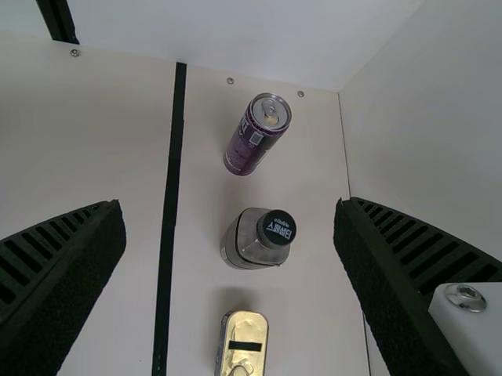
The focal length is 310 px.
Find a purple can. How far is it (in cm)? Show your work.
Position in the image: (265, 121)
Edges: (240, 122), (271, 146)
Size in the image = sqrt((271 - 240)**2 + (146 - 122)**2) = 39 px
Actual size ~ 5.1 cm
Distance = focal length * actual size / size in the image = 310 * 5.1 / 39 = 40.5 cm
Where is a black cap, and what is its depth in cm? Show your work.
Position in the image: (276, 226)
Edges: (256, 229), (296, 229)
Size in the image = 296 - 256 = 40 px
Actual size ~ 4.1 cm
Distance = focal length * actual size / size in the image = 310 * 4.1 / 40 = 31.8 cm
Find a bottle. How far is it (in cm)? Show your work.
Position in the image: (256, 240)
Edges: (258, 207), (258, 268)
Size in the image = 268 - 207 = 61 px
Actual size ~ 7.0 cm
Distance = focal length * actual size / size in the image = 310 * 7.0 / 61 = 35.6 cm
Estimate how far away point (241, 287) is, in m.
0.452
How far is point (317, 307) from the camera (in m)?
0.475
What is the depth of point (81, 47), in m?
0.500
